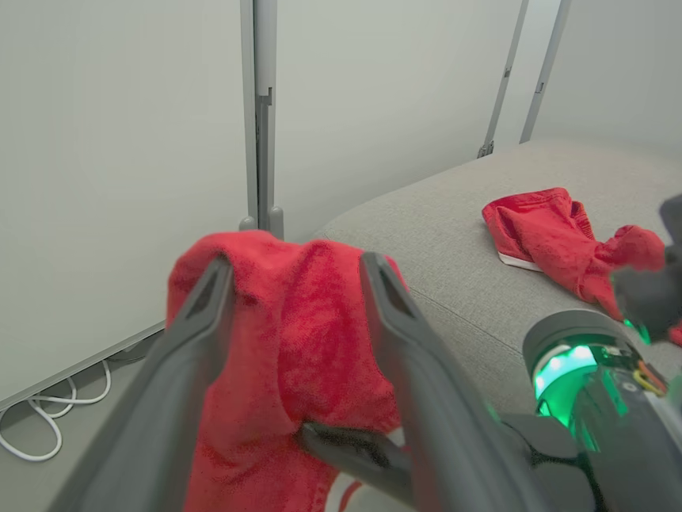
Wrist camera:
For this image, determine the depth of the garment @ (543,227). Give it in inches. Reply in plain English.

The range from the camera to the garment @ (543,227) is 19in.

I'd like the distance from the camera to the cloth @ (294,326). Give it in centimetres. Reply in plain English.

Along the camera's viewing axis, the cloth @ (294,326) is 12cm out.

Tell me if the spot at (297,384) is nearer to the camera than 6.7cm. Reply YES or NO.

NO.

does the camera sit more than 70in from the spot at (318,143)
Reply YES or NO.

NO.

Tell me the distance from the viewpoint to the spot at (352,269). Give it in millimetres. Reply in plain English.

Relative to the camera, the spot at (352,269) sits at a depth of 122mm.

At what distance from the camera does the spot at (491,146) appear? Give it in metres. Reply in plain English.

Relative to the camera, the spot at (491,146) sits at a depth of 1.57m.

